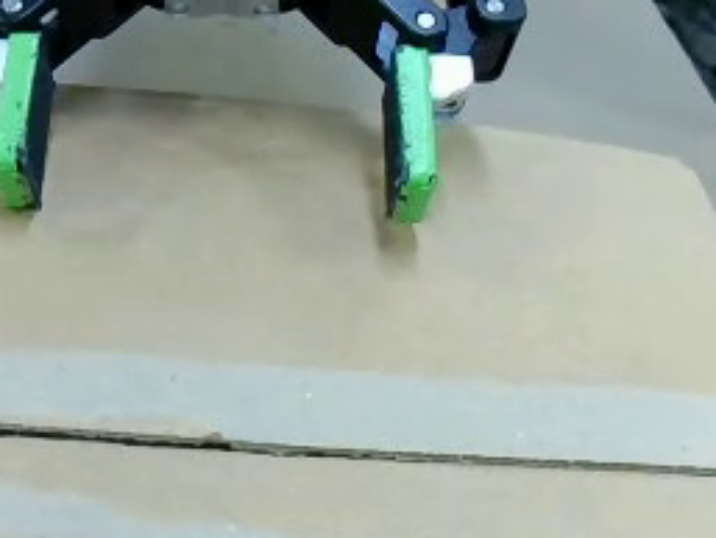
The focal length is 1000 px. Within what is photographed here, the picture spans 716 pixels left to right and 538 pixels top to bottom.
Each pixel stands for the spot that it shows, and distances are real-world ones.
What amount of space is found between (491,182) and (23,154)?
13.2 cm

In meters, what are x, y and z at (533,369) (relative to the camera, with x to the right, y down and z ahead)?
(0.040, 0.022, 0.227)

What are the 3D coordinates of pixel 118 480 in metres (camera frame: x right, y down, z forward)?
(-0.045, 0.040, 0.184)

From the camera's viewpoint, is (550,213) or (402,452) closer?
(402,452)

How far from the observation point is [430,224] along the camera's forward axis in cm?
26.0

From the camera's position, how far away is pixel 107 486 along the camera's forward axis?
0.182 meters

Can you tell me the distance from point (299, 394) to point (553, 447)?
56mm

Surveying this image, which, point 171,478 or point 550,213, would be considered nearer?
point 171,478

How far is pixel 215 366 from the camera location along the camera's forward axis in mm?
209

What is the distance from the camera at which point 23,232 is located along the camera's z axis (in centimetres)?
22.9

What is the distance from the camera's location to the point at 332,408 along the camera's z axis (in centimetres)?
20.7

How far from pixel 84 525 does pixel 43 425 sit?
0.025m

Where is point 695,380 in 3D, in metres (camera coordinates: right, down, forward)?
(0.083, 0.025, 0.236)

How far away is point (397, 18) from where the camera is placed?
25.9cm

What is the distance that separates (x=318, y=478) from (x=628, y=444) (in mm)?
72

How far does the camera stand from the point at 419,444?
0.204m

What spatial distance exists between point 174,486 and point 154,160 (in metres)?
0.105

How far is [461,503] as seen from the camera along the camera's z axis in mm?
196

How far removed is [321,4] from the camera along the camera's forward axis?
281 millimetres

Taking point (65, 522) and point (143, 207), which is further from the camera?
point (143, 207)
